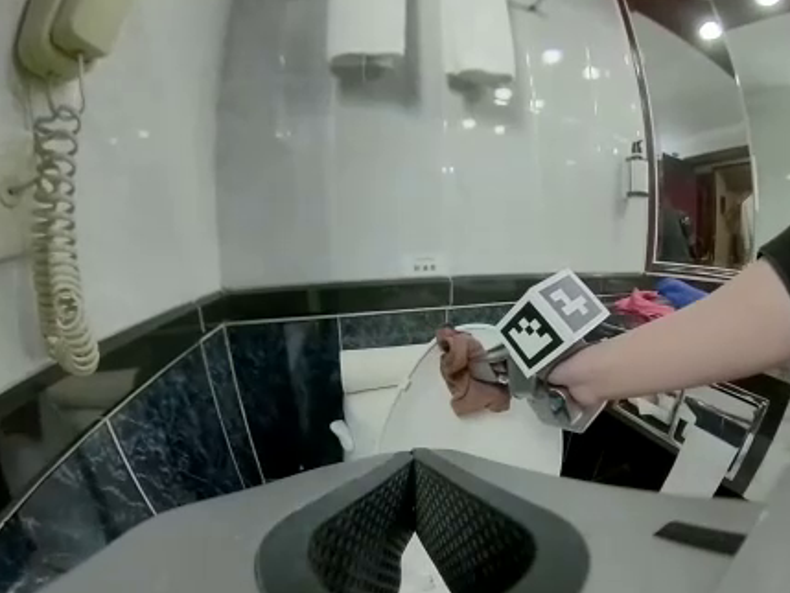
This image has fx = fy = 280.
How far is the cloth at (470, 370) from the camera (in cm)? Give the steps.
Real size ≈ 12.1 cm
Endpoints: (459, 333), (484, 412)
Apparent size = √((484 - 459)² + (412 - 333)²) = 83 px
Distance from the camera = focal length · real size / apparent size = 280 · 12.1 / 83 = 40.8 cm
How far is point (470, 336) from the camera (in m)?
0.403
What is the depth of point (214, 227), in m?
0.435
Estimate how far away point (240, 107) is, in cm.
40.0
